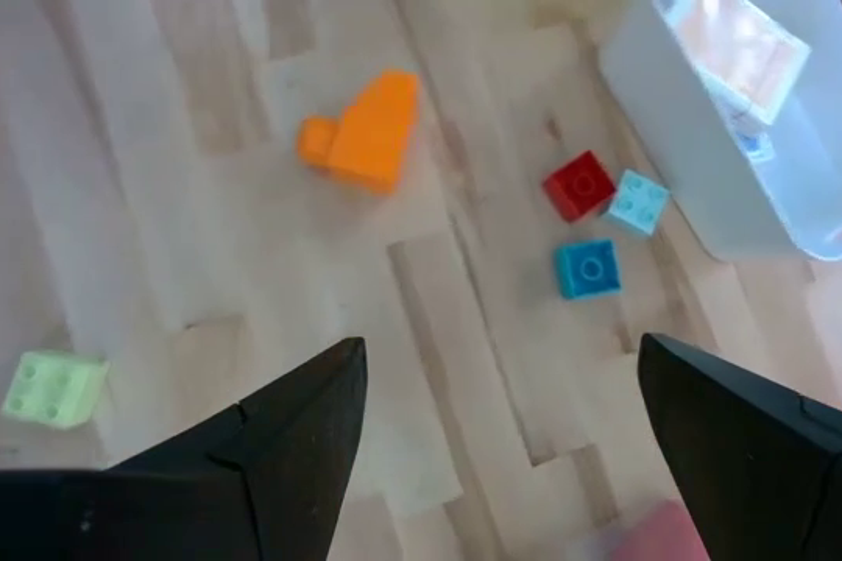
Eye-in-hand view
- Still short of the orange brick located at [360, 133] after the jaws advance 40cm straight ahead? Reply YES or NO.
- NO.
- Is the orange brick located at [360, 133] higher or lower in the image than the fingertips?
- Higher.
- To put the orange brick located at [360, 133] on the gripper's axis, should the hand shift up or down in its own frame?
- Up.
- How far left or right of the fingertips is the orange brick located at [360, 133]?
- 7.0cm to the left.
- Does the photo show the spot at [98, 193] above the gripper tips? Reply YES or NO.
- YES.
